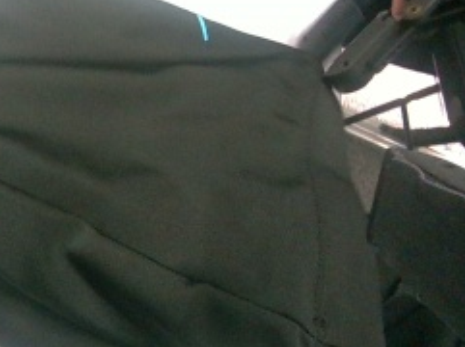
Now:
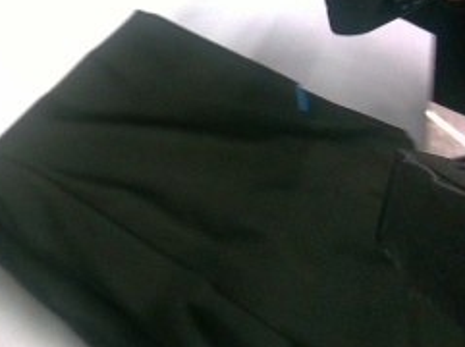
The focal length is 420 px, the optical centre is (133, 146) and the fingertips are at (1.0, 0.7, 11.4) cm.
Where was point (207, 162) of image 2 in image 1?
[97, 100]
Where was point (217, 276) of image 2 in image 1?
[99, 217]
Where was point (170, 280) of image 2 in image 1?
[43, 226]
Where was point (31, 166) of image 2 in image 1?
out of view
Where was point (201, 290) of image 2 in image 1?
[80, 233]
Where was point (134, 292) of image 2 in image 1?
out of view
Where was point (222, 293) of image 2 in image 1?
[106, 235]
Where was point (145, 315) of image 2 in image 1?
[12, 267]
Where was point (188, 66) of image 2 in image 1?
[78, 5]
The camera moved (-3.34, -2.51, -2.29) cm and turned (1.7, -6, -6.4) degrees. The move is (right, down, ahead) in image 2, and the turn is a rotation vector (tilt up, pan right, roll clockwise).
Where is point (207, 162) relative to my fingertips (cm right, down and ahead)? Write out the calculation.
Same point in image 1: (97, 100)
Lens distortion: small
Without the rotation = (97, 100) rotated by (-1.7, 6, 6.4) degrees = (146, 111)
Disparity in x = 146 - 207 = -61 px
Pixels from centre = 146 - 133 = 13 px
Depth = (focal length * move right - pixels from centre * move ahead) / disparity = (420 * (-3.34) - 13 * (-2.29)) / (-61) = (-1402.8 - (-29.77)) / (-61) = -1373.03 / (-61) = 22.5 cm
Right of the camera = (x - centre x) * depth / focal length = (207 - 133) * 22.5 / 420 = 4.0 cm
Down from the camera = (y - centre y) * depth / focal length = (162 - 146) * 22.5 / 420 = 0.9 cm
From the fingertips = (right, down, depth) - fingertips = (4.0, 0.9, 22.5) - (1.0, 0.7, 11.4) = (3.0, 0.2, 11.1) cm
Is that point where the fingertips would close? no
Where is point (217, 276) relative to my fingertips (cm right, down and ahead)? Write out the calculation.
Same point in image 1: (99, 217)
Lens distortion: small
Without the rotation = (99, 217) rotated by (-1.7, 6, 6.4) degrees = (135, 228)
Disparity in x = 135 - 217 = -82 px
Pixels from centre = 135 - 133 = 2 px
Depth = (focal length * move right - pixels from centre * move ahead) / disparity = (420 * (-3.34) - 2 * (-2.29)) / (-82) = (-1402.8 - (-4.58)) / (-82) = -1398.22 / (-82) = 17.1 cm
Right of the camera = (x - centre x) * depth / focal length = (217 - 133) * 17.1 / 420 = 3.4 cm
Down from the camera = (y - centre y) * depth / focal length = (276 - 146) * 17.1 / 420 = 5.3 cm
From the fingertips = (right, down, depth) - fingertips = (3.4, 5.3, 17.1) - (1.0, 0.7, 11.4) = (2.4, 4.6, 5.7) cm
Is that point where the fingertips would close? no
